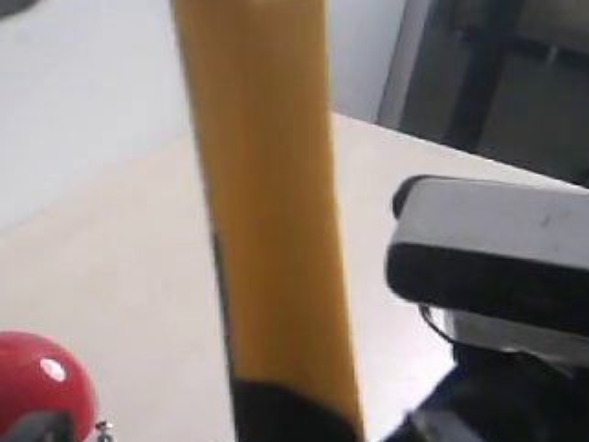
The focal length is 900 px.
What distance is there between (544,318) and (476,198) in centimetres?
3.5

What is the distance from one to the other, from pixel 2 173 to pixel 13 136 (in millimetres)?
28

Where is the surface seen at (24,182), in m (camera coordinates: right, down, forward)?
(-0.204, -0.029, 0.673)

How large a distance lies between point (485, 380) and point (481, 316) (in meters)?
0.022

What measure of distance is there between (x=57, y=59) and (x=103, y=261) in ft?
0.502

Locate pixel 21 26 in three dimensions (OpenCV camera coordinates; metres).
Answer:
(-0.187, -0.133, 0.611)

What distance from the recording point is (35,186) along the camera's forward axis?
0.688 m

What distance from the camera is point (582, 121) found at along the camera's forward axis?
9.765 ft

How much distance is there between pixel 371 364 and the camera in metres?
0.598

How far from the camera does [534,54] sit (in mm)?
3328

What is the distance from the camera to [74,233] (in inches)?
27.01

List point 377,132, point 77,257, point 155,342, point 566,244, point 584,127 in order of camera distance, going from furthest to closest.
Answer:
point 584,127 → point 377,132 → point 77,257 → point 155,342 → point 566,244

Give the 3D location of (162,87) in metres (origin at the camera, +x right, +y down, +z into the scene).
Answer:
(-0.120, -0.122, 0.815)

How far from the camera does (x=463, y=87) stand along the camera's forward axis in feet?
8.219

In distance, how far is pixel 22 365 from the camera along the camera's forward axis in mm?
422

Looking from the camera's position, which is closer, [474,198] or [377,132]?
[474,198]

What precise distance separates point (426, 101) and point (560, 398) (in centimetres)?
237.9

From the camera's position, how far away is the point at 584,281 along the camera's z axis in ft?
0.683

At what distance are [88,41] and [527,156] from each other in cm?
211.8

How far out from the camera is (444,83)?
2.525 metres

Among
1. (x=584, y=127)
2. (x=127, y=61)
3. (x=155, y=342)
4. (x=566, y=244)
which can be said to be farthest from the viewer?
(x=584, y=127)

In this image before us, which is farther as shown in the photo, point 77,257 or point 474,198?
point 77,257

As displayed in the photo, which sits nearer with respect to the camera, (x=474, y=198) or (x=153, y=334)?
(x=474, y=198)
